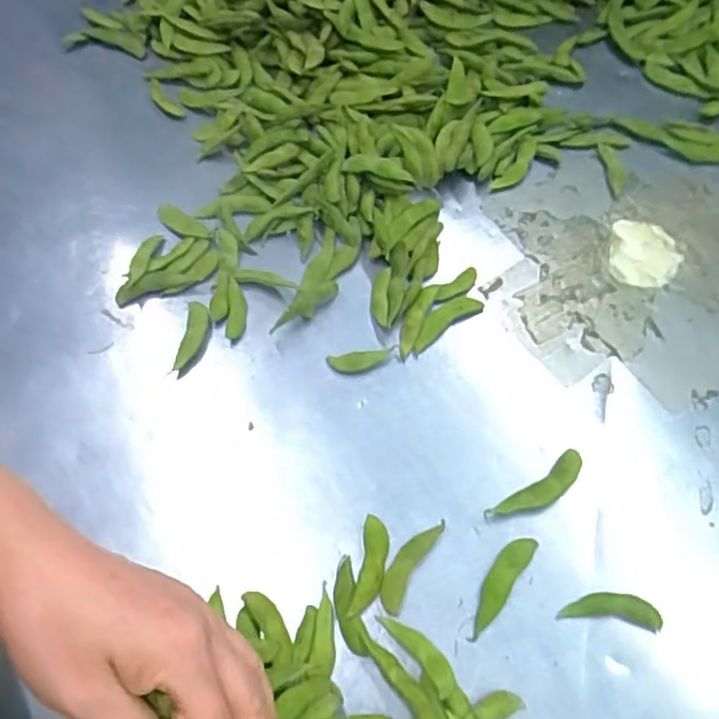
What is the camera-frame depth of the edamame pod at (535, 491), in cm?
41.6
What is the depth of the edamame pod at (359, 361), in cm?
46.4
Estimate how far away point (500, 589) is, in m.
0.386
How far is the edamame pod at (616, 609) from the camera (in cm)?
38.4
